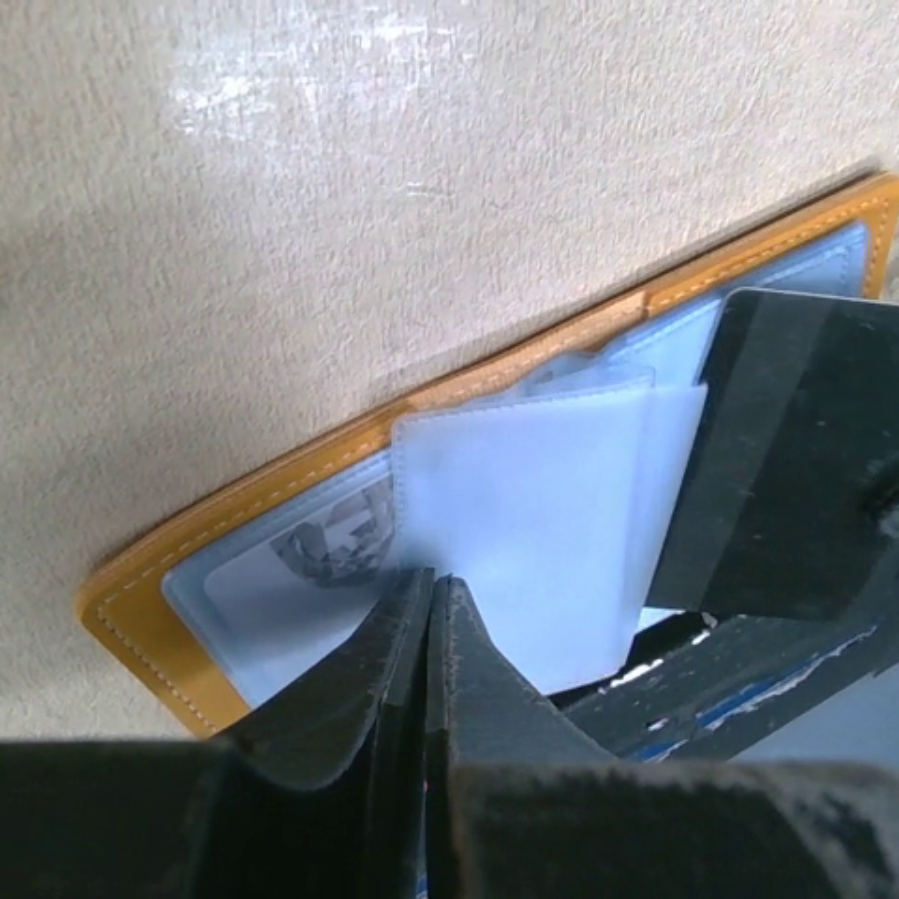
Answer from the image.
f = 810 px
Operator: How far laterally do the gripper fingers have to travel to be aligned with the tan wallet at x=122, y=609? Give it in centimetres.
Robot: About 4.3 centimetres to the left.
